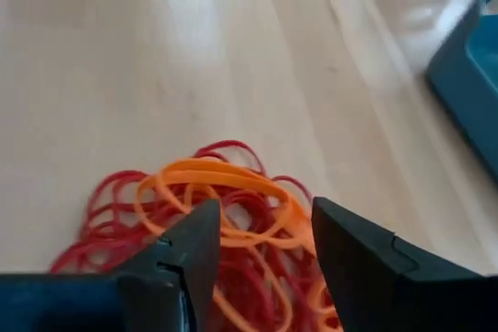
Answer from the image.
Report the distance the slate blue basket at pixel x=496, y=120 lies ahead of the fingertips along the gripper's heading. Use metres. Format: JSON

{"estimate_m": 0.083}

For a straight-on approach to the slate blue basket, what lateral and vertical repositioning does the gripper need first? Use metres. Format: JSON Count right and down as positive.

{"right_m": 0.149, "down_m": -0.018}

